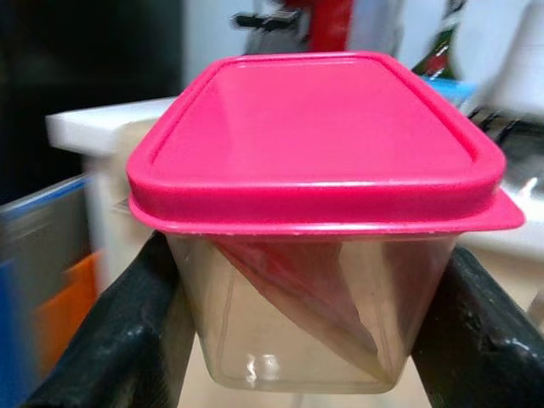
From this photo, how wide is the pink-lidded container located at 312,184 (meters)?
0.072 meters
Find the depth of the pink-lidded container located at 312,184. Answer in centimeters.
5.4 centimeters
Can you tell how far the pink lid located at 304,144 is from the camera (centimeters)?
6.7 centimeters
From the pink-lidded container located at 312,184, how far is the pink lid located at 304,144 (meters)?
0.016 meters
